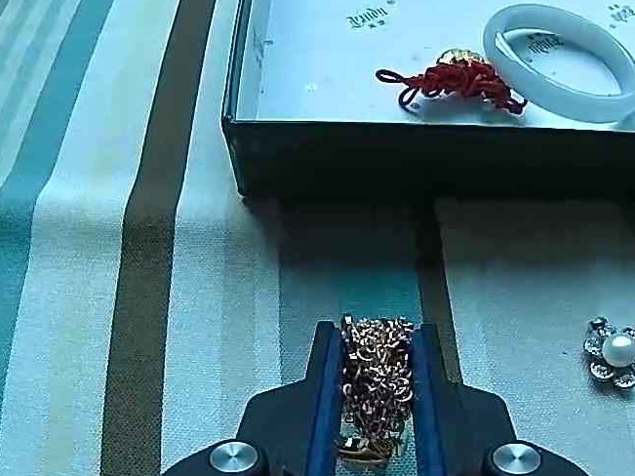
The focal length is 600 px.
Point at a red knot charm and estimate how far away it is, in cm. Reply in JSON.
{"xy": [456, 81], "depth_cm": 21.4}
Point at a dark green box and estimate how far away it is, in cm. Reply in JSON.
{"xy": [574, 162], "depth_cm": 18.0}
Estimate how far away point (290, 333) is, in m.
0.164
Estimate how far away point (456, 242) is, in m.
0.187
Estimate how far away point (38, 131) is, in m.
0.201
